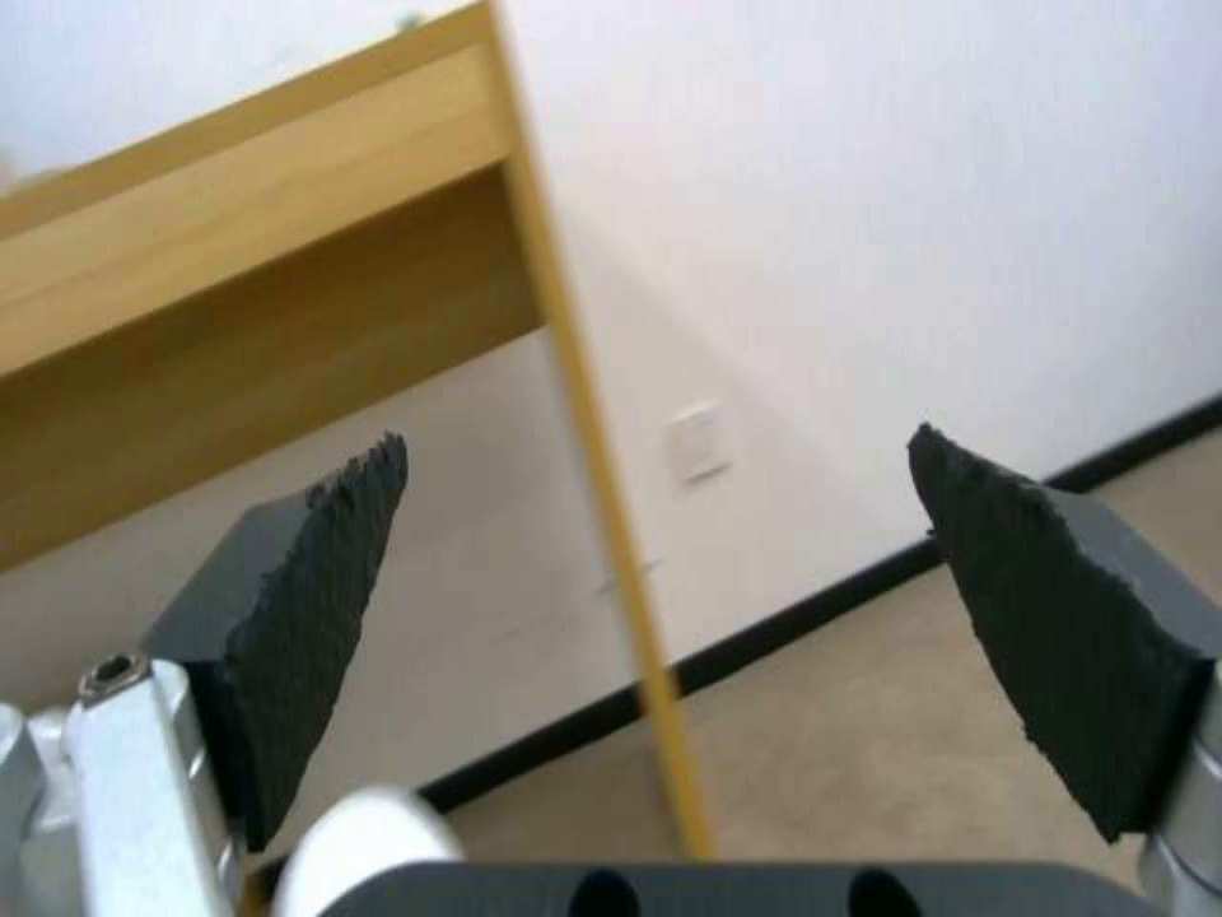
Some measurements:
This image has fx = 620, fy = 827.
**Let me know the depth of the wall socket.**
113.3 cm

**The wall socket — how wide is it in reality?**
11.0 cm

